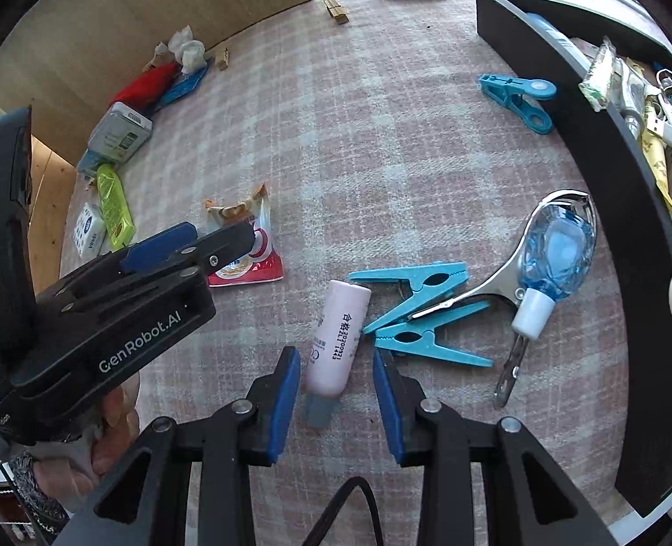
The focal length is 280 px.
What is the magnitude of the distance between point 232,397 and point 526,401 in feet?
0.546

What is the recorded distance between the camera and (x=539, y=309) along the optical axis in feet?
0.267

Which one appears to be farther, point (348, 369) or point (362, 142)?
point (362, 142)

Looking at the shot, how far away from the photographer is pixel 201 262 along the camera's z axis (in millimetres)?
106

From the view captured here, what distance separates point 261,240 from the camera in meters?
0.155

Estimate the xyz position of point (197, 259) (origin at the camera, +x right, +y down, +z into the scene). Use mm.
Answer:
(-57, -6, 103)

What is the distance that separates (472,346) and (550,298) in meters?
0.046

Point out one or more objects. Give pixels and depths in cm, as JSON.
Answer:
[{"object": "plaid cloth", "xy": [380, 164], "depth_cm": 14.3}, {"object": "teal clothespins", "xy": [419, 302], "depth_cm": 11.3}, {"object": "pink tube", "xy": [337, 338], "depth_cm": 11.6}]

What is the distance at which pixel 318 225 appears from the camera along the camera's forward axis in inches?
5.85

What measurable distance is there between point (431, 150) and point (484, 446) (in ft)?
0.459

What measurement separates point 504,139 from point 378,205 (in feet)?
0.284

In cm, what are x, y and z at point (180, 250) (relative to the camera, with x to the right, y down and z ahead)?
(-6.8, -1.0, 10.6)

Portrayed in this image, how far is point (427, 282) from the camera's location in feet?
0.380

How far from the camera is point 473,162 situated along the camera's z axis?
12.6 centimetres

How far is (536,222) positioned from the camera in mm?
91

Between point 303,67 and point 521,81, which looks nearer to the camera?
point 521,81

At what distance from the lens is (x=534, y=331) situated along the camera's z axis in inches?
3.21

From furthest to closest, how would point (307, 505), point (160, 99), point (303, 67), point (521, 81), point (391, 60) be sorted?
point (160, 99) → point (303, 67) → point (391, 60) → point (307, 505) → point (521, 81)
